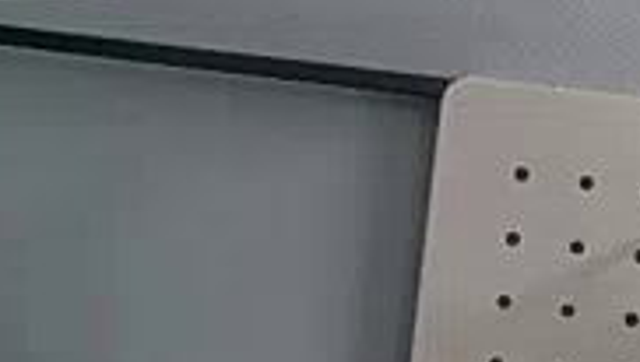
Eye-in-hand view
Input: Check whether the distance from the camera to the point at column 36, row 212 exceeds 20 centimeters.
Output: yes
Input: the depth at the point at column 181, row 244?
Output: 40.6 centimeters
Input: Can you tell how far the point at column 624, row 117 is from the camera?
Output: 31.9 centimeters
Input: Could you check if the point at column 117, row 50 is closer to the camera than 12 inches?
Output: no
